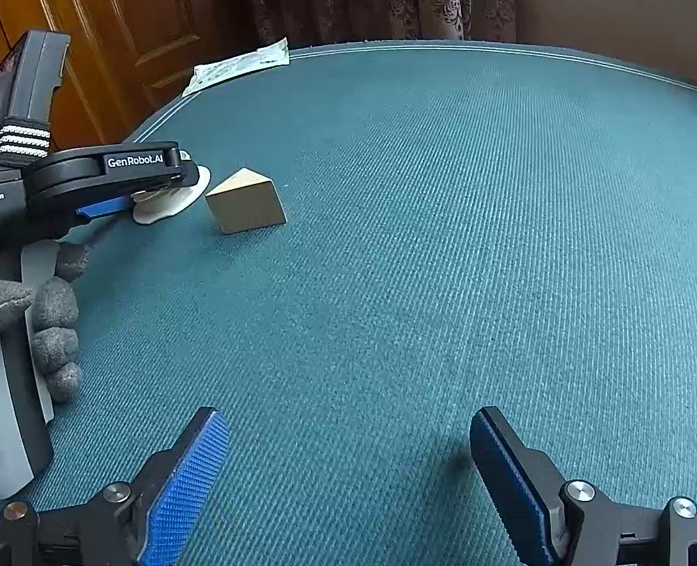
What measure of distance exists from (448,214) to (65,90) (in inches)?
41.05

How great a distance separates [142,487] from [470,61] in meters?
0.418

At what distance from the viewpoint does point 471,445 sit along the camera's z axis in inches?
4.30

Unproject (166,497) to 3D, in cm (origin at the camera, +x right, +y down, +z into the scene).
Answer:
(-4.1, 4.7, 7.1)

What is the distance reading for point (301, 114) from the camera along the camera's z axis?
1.014ft

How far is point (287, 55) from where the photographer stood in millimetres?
451

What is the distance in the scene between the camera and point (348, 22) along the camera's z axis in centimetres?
68.5

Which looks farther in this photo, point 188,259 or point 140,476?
point 188,259

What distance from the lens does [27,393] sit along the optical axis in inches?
5.07

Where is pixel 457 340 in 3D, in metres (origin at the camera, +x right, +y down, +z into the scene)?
(0.042, 0.022, 0.146)

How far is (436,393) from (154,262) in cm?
17.8

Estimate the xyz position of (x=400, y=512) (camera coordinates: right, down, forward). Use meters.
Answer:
(0.016, 0.072, 0.108)

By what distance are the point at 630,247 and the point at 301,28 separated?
831 mm

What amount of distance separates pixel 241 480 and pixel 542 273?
148mm

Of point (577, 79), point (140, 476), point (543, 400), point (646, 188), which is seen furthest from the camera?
point (577, 79)

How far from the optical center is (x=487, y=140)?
235mm

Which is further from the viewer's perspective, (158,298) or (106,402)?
(158,298)

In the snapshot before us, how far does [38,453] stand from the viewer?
125 mm

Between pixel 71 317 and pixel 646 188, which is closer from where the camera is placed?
pixel 71 317

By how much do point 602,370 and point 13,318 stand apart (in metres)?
0.241

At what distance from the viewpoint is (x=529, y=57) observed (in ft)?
1.096

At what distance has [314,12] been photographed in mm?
687

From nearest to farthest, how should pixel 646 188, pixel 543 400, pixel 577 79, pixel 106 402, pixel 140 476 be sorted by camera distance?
1. pixel 140 476
2. pixel 543 400
3. pixel 106 402
4. pixel 646 188
5. pixel 577 79
